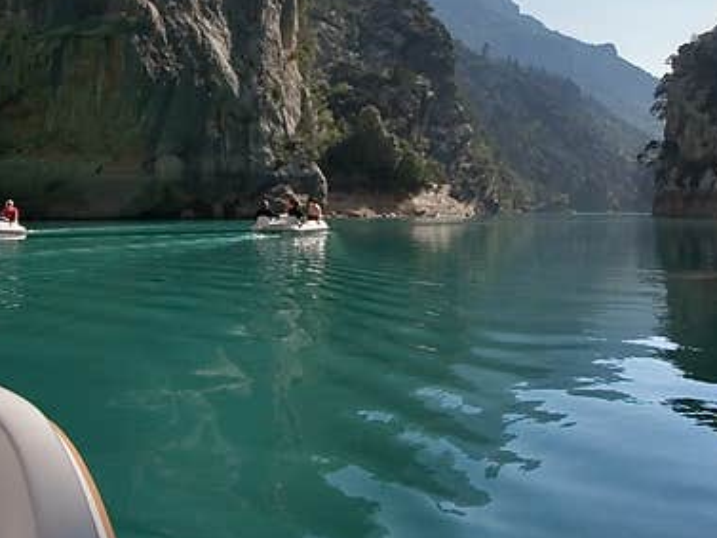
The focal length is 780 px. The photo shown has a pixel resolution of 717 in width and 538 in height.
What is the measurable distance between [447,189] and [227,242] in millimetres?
49408

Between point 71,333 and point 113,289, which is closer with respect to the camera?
point 71,333

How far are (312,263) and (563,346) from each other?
856 centimetres

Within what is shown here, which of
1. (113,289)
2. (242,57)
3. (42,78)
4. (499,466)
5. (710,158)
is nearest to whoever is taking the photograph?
(499,466)

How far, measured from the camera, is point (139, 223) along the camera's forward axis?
3257cm

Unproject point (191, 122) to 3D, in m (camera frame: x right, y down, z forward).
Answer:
(-8.12, -7.07, 36.42)

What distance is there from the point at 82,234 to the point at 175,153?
15.2 meters

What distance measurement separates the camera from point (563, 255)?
21.4m

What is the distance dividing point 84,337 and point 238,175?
107 ft

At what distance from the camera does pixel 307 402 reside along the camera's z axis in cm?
557

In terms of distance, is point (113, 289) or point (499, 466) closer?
point (499, 466)

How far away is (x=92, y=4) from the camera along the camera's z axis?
1183 inches

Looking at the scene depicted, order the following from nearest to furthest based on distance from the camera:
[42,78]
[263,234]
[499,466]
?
[499,466], [263,234], [42,78]

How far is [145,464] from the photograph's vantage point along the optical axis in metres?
4.18

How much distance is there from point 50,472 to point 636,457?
3.60m

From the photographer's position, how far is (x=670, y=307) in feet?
37.0

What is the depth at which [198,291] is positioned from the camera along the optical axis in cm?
1086

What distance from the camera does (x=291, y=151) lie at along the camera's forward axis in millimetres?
42225

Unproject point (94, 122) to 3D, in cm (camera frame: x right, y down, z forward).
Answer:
(-1142, -633, 3231)

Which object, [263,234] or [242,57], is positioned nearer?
[263,234]

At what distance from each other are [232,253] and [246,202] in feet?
77.6

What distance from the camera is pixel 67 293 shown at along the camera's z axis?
10.2 m

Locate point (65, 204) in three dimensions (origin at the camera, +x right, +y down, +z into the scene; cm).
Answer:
(-1409, -315, 3606)
